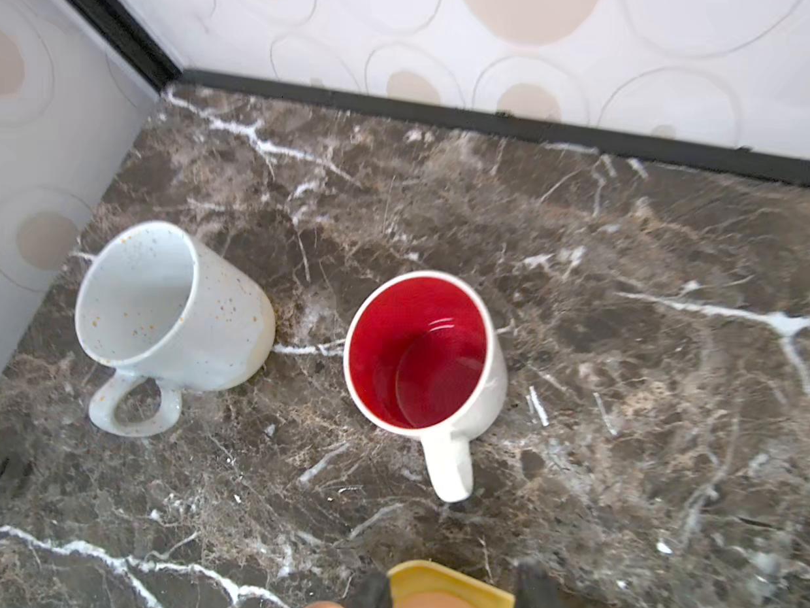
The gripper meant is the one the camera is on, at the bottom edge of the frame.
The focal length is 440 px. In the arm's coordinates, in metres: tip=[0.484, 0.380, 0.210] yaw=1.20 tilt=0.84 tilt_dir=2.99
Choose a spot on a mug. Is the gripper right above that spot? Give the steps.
Mug: pixel (209, 345)
Going straight down, the gripper lands at: (524, 537)
Error right in the picture ≈ -0.188 m
Error up in the picture ≈ 0.108 m
Picture right, in the arm's axes = (cos(yaw), sin(yaw)) = (cos(1.20), sin(1.20)) = (0.362, 0.932)
Picture up, in the arm's axes = (-sin(yaw), cos(yaw)) = (-0.932, 0.362)
Move = error right × picture right + error up × picture up = -0.188 × (0.362, 0.932) + 0.108 × (-0.932, 0.362) = (-0.169, -0.136) m
Target = tip + move = (0.484, 0.380) + (-0.169, -0.136) = (0.315, 0.244) m
Distance to move = √((-0.169)² + (-0.136)²) = 0.217 m
Lined up (within 0.02 m)? 0.217 ≥ 0.02, so no
